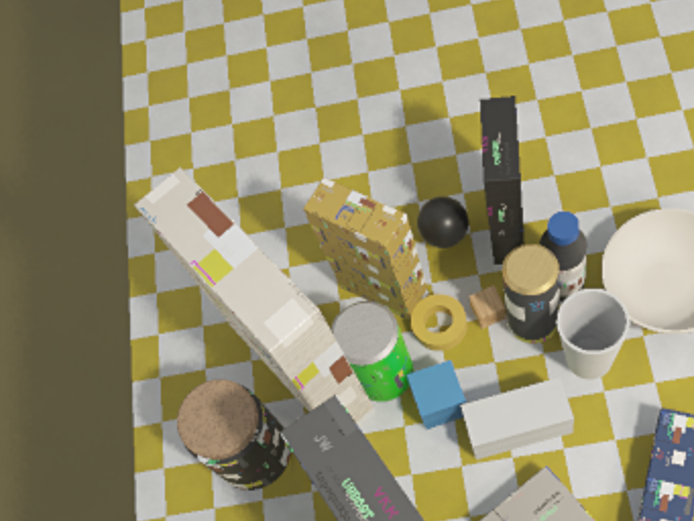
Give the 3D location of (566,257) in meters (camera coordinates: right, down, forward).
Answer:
(0.215, -0.003, 0.946)

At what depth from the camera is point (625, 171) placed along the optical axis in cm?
108.6

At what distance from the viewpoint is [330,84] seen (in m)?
1.217

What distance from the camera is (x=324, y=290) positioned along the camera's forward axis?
1.094 metres

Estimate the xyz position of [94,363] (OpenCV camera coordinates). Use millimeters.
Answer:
(-514, 211, 2015)

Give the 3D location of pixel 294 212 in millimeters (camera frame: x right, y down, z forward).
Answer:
(-61, -55, 1146)

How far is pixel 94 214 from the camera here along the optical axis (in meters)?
2.177

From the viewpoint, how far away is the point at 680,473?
89.5 cm

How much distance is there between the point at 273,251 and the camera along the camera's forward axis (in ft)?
3.703

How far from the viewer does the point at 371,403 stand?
3.257 feet

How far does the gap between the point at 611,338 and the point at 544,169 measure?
23.0cm

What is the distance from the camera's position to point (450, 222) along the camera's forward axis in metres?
1.043

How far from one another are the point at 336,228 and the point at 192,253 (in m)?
0.162

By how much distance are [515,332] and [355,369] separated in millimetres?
185

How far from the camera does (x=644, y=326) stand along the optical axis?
0.956 m
